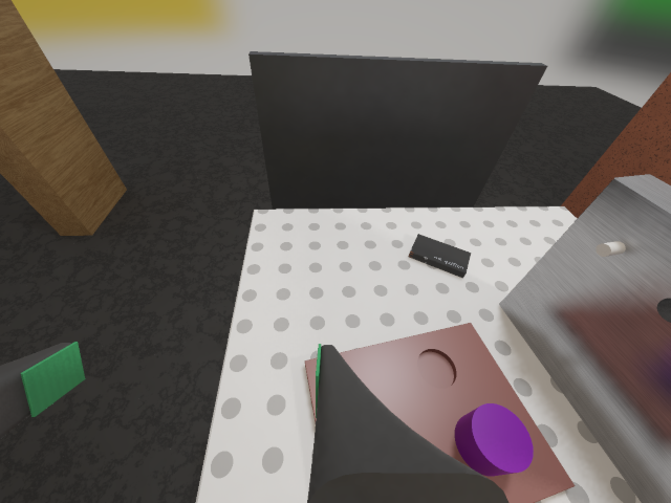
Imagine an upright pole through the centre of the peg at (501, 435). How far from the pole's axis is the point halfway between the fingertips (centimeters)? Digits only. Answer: 17.2
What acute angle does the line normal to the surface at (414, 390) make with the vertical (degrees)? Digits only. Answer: 0
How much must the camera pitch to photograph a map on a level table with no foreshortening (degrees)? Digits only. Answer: 43
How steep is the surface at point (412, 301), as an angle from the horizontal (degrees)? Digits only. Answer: 0
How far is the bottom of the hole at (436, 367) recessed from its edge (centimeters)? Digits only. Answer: 0.7
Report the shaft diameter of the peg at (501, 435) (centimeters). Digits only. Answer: 4.1
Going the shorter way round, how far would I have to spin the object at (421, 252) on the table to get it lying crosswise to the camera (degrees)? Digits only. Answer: 28
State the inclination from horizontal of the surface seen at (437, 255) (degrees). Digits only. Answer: 1
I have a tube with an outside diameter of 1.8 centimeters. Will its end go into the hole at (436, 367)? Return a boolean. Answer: true
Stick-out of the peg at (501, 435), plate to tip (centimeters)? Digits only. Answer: 3.3
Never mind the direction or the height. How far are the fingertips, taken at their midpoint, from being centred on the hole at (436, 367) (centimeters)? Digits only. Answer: 16.1
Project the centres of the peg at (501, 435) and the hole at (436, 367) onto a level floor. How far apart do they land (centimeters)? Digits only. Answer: 6.2
